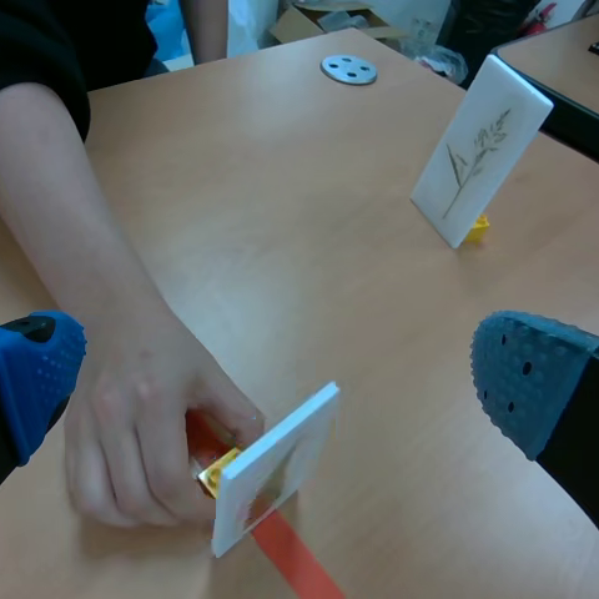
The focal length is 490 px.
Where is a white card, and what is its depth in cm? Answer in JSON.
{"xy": [501, 115], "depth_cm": 37.7}
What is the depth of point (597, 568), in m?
0.28
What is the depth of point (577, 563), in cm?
28.2
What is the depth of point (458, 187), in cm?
42.6
